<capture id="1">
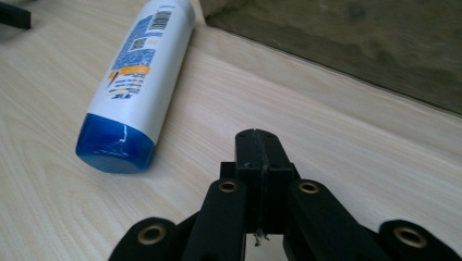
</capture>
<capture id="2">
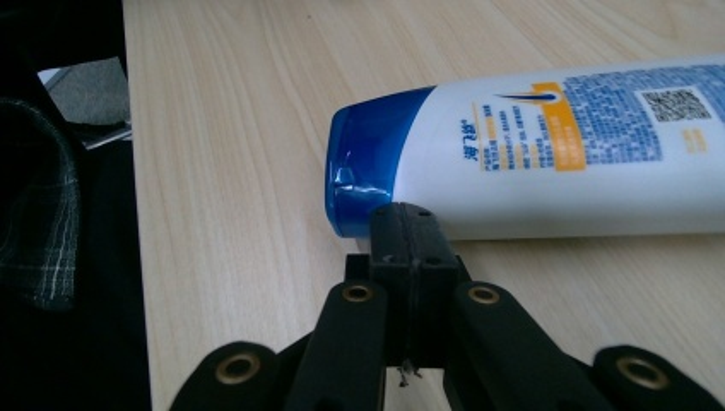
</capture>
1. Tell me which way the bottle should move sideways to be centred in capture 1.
Right.
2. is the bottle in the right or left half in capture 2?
Right.
